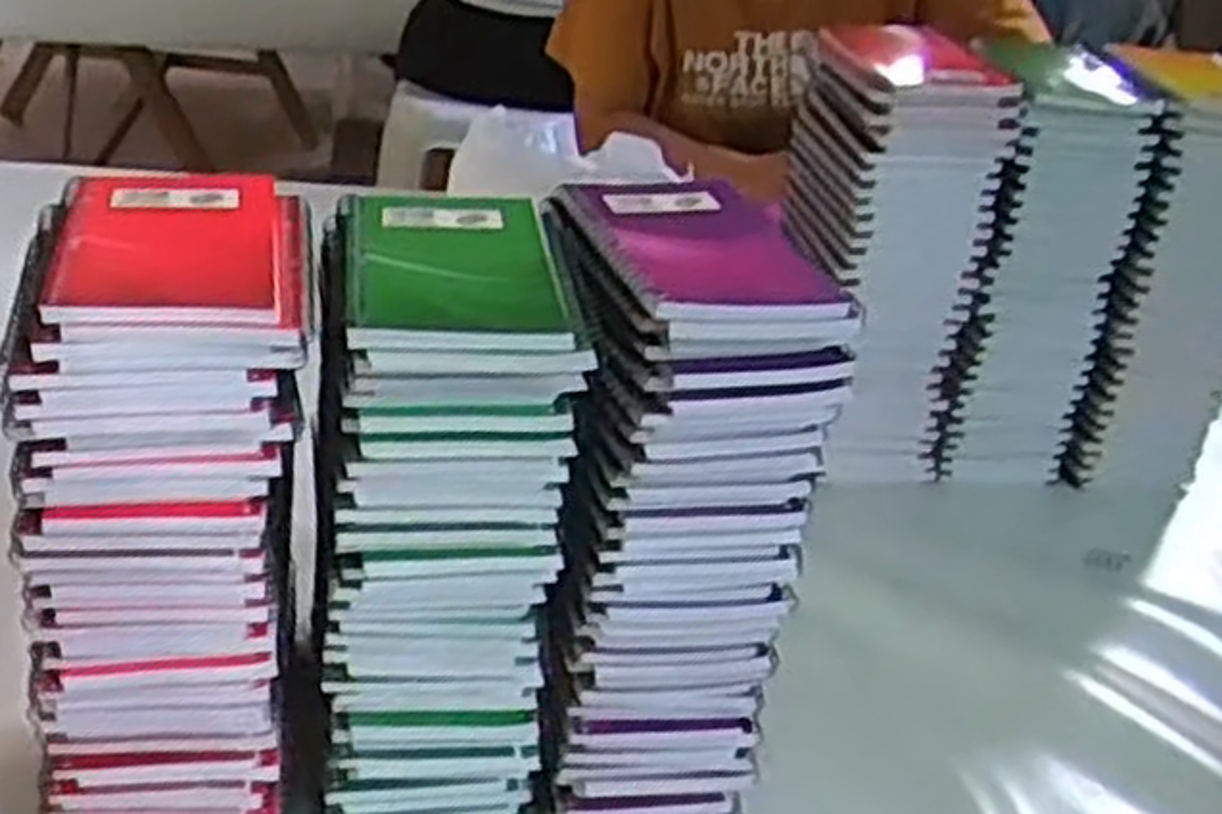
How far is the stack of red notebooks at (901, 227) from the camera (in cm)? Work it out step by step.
Endpoints: (935, 34), (827, 481)
True size ≈ 31.1 cm
Size in pixels = √((935 - 827)² + (481 - 34)²) = 460 px
Focal length ≈ 1380 px
Depth = focal length · true size / size in pixels = 1380 · 31.1 / 460 = 93.3 cm
